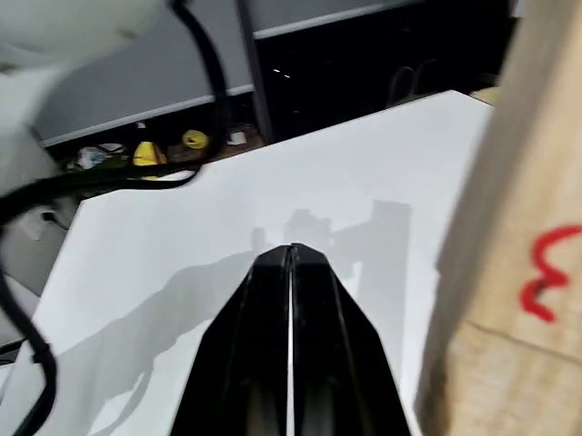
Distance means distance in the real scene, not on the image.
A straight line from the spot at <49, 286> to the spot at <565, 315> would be 0.469 meters long.
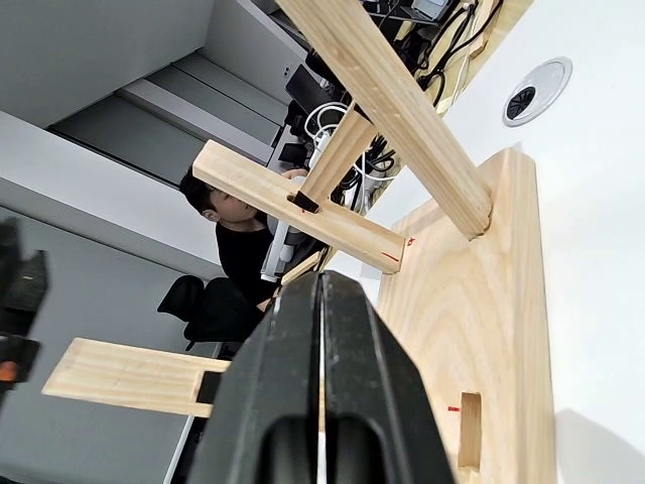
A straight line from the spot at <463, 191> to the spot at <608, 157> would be 0.080 meters long.
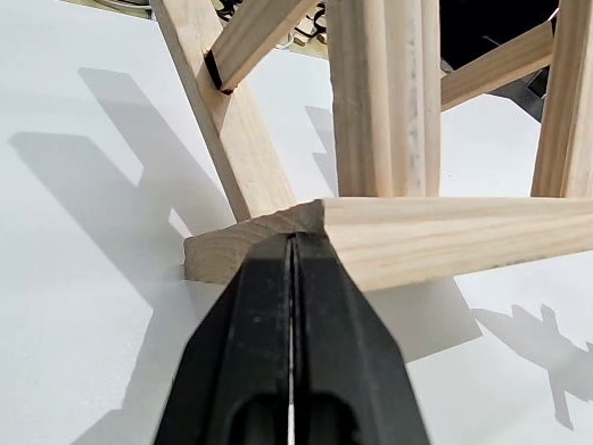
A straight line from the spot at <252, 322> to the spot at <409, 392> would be 0.029 meters long.
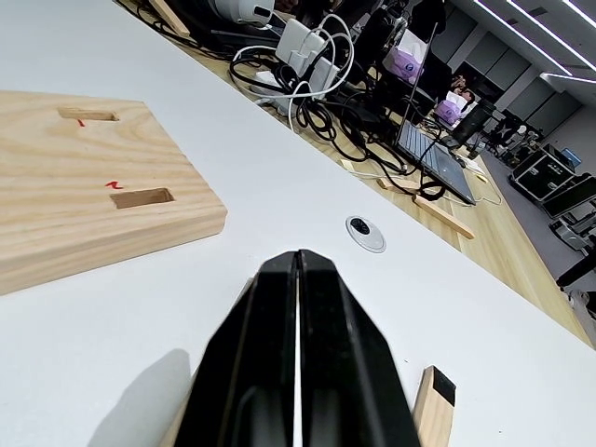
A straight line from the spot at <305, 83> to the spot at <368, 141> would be 0.204 meters long.
